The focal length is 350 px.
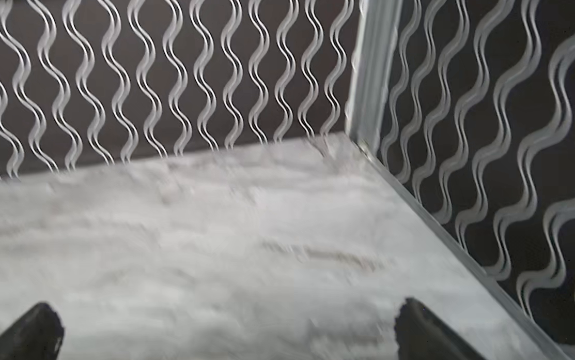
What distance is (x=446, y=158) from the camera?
46.0 centimetres

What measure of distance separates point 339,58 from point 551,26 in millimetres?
265

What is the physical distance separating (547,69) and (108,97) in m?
0.485

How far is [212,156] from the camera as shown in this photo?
49.6 cm

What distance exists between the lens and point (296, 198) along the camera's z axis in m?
0.439

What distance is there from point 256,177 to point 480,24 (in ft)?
0.962

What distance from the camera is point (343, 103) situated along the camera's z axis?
574 millimetres

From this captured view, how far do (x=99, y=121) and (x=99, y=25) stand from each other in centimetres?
13.0

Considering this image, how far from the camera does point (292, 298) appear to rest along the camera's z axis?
33.5 cm

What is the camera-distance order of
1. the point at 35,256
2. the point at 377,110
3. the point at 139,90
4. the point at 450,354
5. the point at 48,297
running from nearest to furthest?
the point at 450,354, the point at 48,297, the point at 35,256, the point at 139,90, the point at 377,110

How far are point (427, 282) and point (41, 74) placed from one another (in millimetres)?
502

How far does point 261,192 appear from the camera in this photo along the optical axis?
1.452ft

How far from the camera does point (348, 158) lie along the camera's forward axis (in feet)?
1.686

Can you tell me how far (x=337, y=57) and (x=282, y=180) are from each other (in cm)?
20.4

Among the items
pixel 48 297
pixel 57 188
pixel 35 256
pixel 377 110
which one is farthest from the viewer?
pixel 377 110

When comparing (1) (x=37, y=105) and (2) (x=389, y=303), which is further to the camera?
(1) (x=37, y=105)

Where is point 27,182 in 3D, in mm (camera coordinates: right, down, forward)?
(-346, 6, 415)

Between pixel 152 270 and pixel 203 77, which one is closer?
pixel 152 270

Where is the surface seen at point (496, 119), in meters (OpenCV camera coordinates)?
(0.204, -0.060, 0.383)

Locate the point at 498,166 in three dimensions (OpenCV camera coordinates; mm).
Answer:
(208, -17, 395)

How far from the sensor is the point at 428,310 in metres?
0.097

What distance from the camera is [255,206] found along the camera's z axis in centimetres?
42.2
